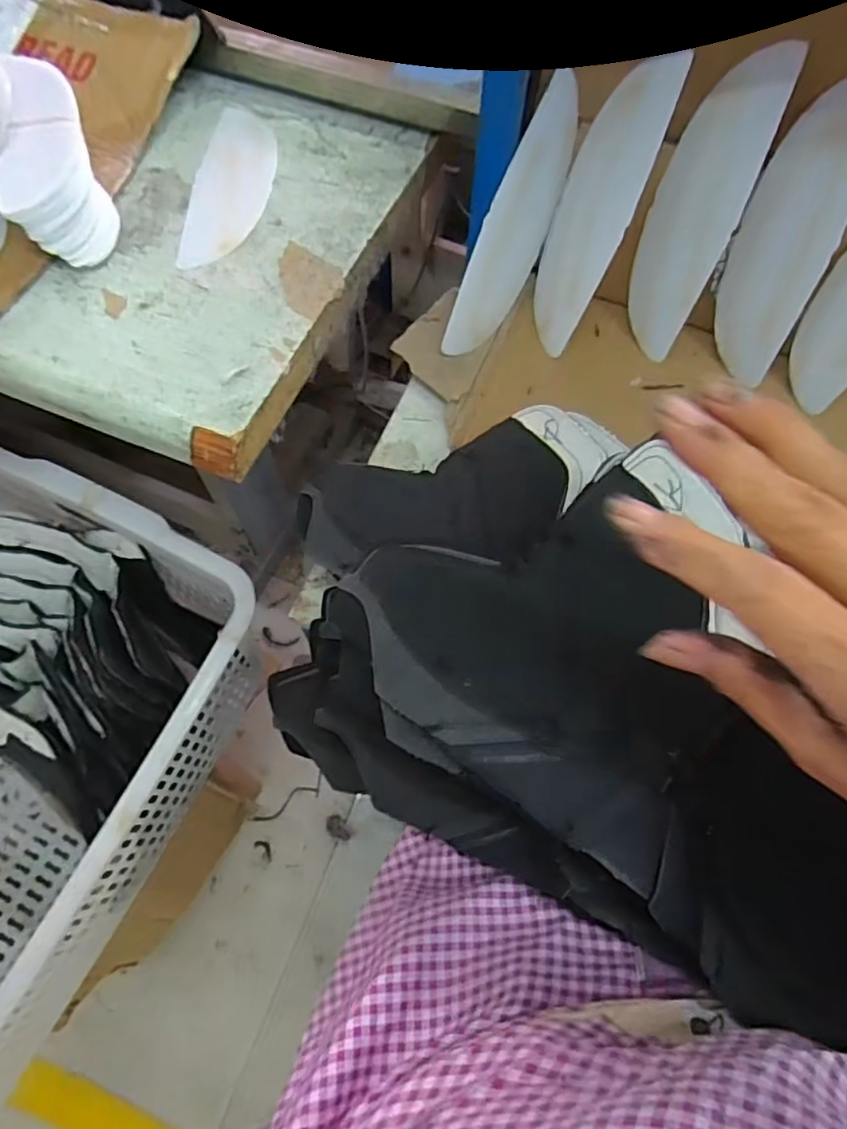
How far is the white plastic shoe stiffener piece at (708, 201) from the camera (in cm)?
50.2
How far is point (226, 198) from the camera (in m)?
0.571
